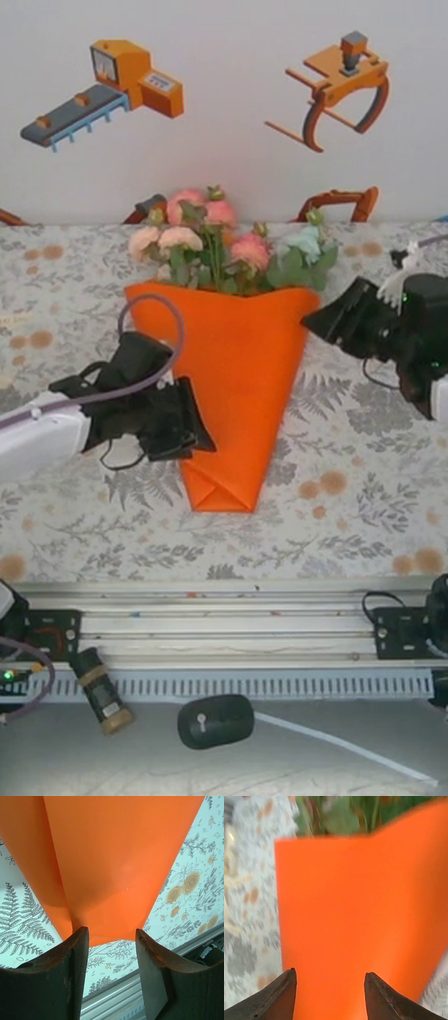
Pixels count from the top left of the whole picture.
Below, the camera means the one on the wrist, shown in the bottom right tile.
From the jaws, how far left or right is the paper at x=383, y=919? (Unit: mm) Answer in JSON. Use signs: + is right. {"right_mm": 50}
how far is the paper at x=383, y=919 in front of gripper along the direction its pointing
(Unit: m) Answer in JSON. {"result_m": 0.096}
